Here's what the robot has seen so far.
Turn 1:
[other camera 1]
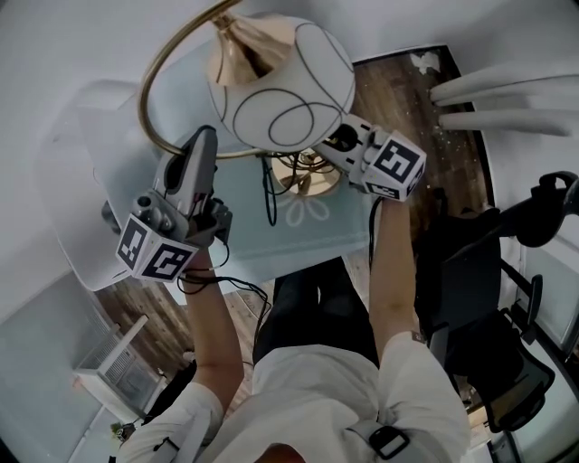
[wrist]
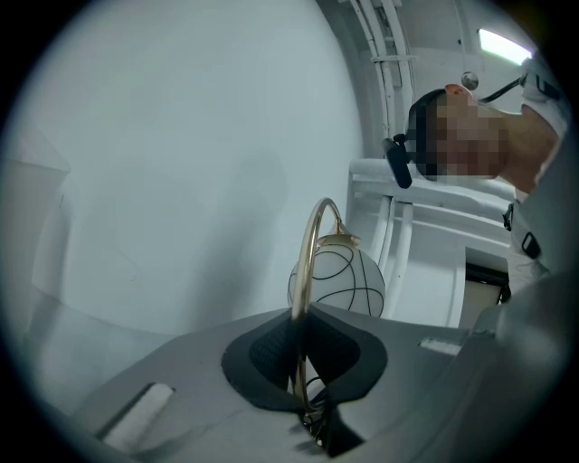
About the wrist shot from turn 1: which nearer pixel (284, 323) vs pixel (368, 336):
pixel (368, 336)
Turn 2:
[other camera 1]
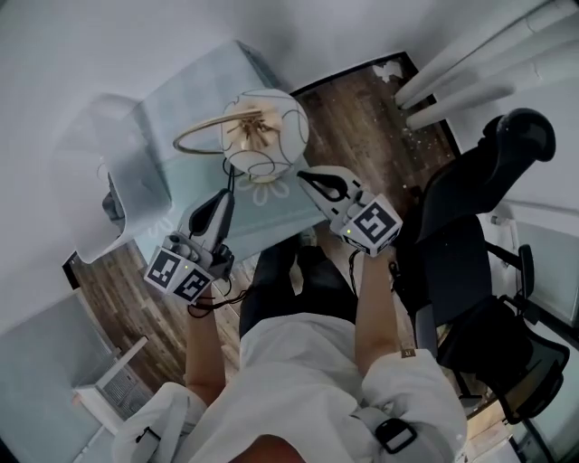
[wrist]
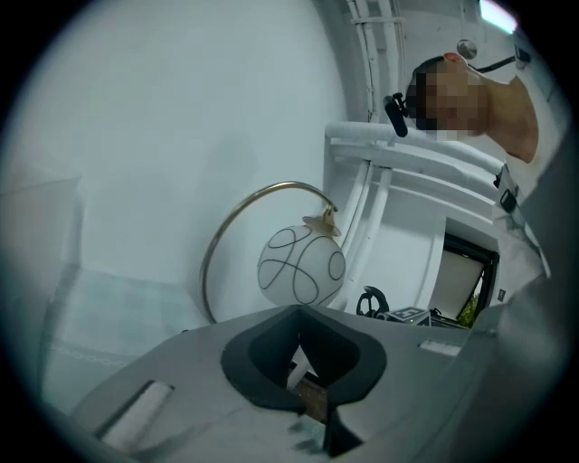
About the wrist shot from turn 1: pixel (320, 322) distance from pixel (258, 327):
3.5 cm
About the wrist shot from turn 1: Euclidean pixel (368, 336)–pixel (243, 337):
5.9 cm
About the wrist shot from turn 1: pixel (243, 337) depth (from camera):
5.4 cm
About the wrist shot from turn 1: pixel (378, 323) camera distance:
5.8 cm
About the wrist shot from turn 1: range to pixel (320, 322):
6.9 cm
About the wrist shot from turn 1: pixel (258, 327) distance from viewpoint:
6.4 cm
